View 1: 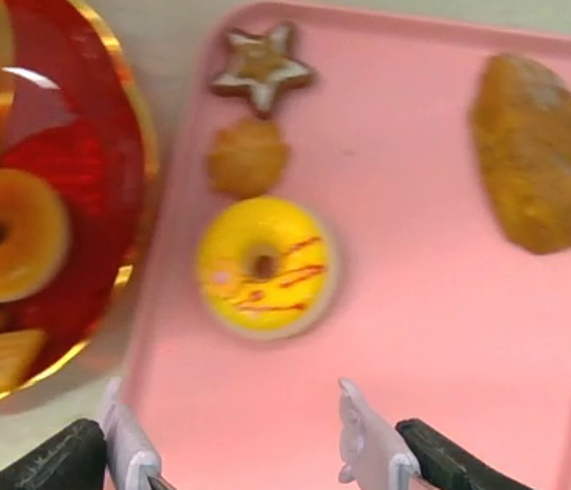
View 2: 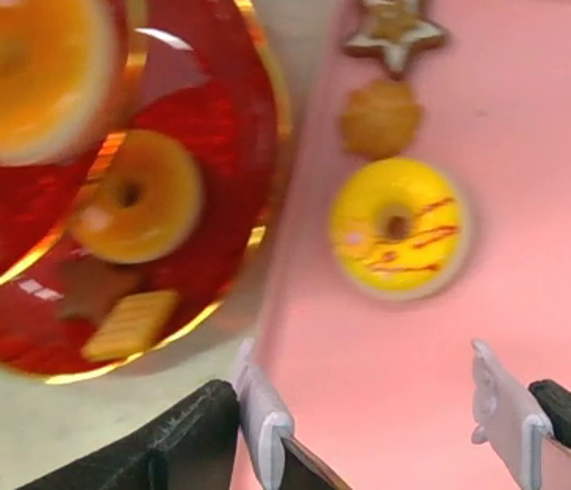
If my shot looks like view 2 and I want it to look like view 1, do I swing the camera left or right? right
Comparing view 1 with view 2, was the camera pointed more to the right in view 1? yes
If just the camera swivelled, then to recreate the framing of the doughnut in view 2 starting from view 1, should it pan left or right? left
